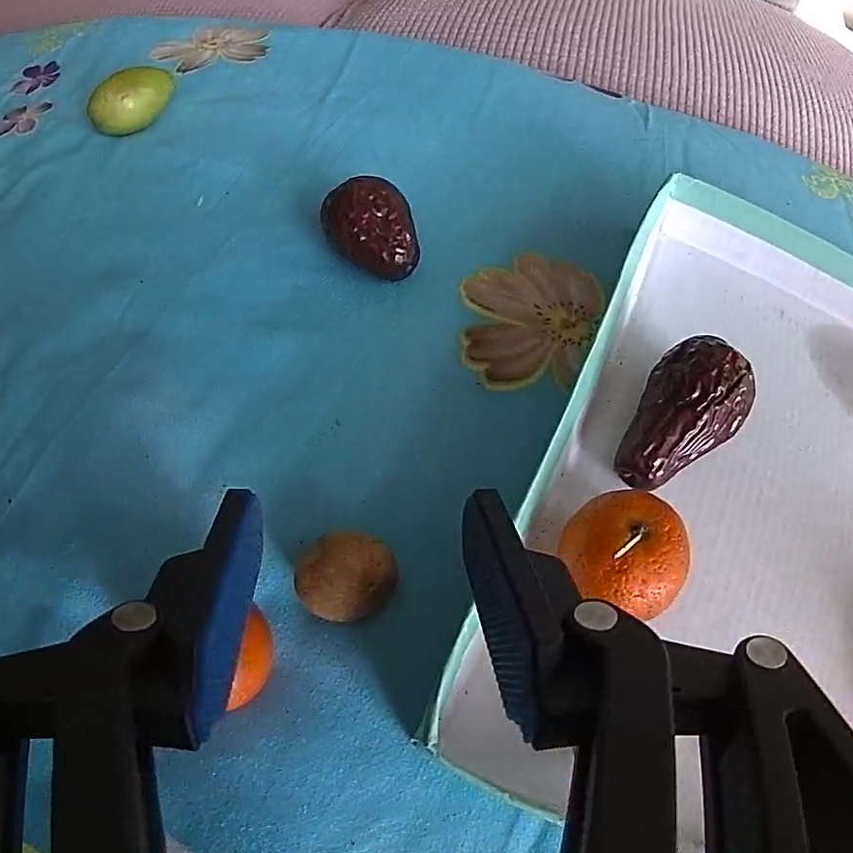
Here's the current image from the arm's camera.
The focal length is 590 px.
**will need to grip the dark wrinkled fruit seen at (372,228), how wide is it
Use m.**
0.045 m

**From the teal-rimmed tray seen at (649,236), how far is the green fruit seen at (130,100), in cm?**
27.1 cm

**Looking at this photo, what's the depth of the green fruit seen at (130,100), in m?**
0.292 m

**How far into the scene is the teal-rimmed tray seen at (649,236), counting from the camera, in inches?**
8.0 in

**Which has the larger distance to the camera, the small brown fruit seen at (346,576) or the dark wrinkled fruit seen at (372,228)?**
the dark wrinkled fruit

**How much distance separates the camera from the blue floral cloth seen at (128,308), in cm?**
21.9 cm

